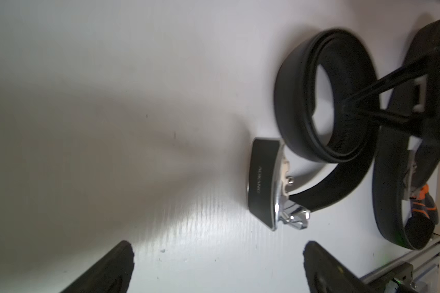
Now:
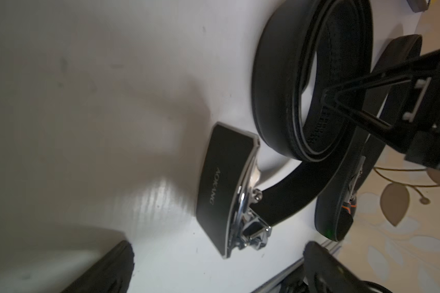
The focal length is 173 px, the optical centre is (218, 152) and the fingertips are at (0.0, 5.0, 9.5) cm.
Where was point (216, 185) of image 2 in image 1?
[259, 179]
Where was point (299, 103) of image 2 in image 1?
[312, 121]
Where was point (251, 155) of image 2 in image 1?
[279, 151]
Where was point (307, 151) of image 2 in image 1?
[333, 154]
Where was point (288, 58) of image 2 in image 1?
[295, 92]
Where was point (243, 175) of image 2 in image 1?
[276, 166]
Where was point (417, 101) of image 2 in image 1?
[420, 94]
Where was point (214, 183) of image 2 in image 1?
[258, 177]
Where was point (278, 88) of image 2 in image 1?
[293, 110]
